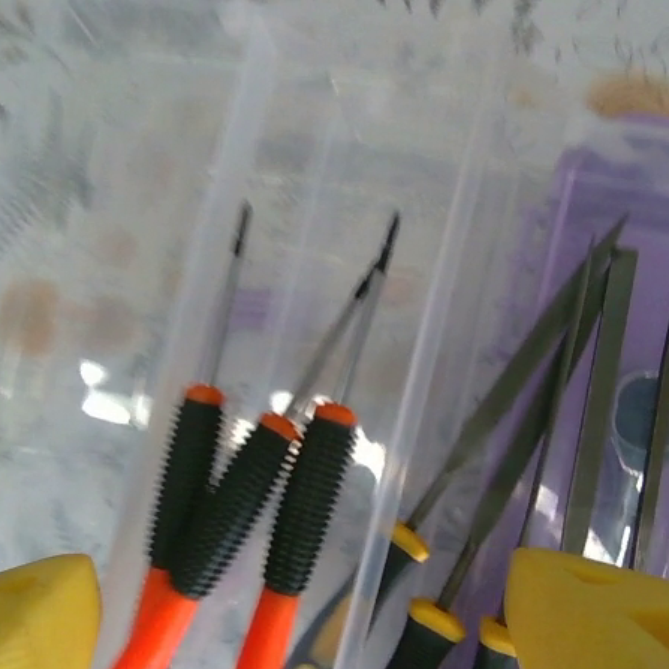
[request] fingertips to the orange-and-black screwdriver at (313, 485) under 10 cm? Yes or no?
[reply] yes
